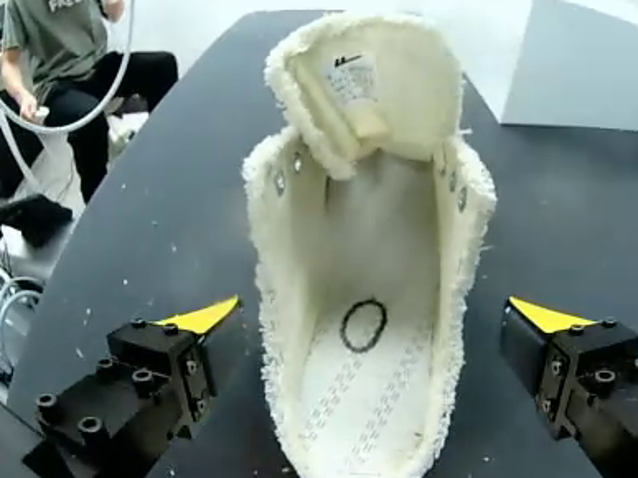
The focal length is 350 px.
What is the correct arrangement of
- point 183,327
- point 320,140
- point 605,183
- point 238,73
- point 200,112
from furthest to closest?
point 238,73
point 200,112
point 605,183
point 320,140
point 183,327

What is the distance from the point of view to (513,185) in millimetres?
251

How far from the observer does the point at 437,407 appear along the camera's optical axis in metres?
0.115

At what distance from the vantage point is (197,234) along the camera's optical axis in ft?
0.790

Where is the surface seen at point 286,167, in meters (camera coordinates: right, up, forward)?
(-0.014, 0.030, 0.144)

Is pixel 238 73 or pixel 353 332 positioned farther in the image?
pixel 238 73

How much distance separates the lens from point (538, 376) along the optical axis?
0.256 feet

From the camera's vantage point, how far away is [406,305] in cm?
18.5

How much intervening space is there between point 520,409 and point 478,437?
0.092 feet

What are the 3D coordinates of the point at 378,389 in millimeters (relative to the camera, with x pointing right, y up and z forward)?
(26, -73, 155)

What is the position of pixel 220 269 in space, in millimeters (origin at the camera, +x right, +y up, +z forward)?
(-65, -21, 221)

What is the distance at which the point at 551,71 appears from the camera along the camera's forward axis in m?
0.248

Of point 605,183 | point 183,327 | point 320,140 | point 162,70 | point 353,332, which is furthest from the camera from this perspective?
point 162,70

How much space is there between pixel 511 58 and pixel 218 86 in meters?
0.329

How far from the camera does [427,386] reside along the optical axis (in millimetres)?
154

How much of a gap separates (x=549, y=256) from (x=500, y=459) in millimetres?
144

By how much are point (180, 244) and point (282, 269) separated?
12.6 cm

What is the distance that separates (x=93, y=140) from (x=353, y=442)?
1345 mm

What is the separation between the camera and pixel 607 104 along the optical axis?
265 mm

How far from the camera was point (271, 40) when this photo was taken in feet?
1.533

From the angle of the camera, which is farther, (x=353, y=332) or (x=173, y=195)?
(x=173, y=195)

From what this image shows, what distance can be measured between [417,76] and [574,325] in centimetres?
12.1

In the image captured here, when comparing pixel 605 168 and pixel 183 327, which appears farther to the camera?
pixel 605 168
